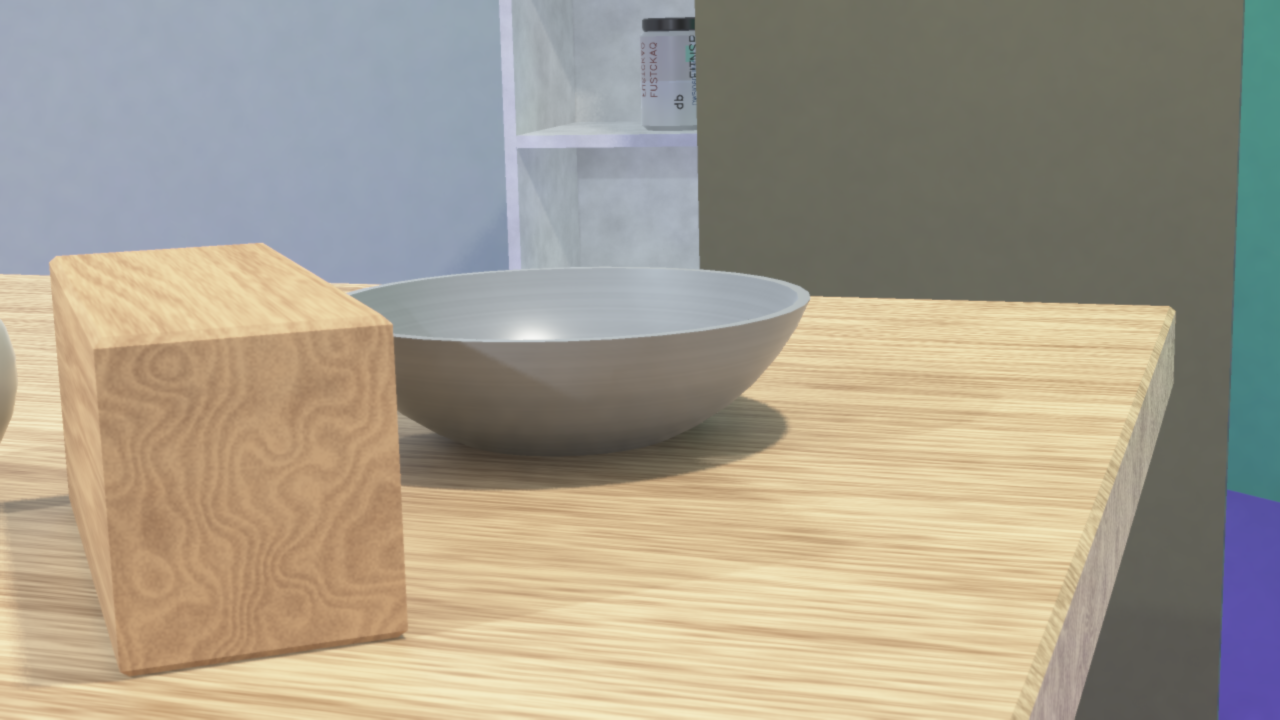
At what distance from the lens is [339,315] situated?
29.1 cm

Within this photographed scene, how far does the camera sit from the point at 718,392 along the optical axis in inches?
16.44

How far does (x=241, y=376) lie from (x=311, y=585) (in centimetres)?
3.7

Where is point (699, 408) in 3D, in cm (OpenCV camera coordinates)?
(1.4, 1.1, 41.9)

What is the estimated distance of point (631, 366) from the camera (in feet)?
1.294

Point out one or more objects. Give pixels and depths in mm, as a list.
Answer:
- block (229, 454): 284 mm

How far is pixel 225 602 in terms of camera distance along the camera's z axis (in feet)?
0.943

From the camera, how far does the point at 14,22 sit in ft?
8.501

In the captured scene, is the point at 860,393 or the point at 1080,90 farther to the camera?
the point at 1080,90

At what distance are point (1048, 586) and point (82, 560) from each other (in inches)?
7.31

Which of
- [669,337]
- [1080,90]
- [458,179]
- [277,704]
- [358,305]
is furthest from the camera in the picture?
[458,179]

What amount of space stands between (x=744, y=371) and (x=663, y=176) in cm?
183.3

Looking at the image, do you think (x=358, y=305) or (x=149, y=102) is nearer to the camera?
(x=358, y=305)

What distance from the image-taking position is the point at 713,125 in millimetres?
1473

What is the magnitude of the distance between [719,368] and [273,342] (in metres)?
0.146

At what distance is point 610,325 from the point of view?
1.636 ft

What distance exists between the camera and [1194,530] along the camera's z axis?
1.401m

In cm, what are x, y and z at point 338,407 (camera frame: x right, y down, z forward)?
(-4.9, 0.8, 28.9)
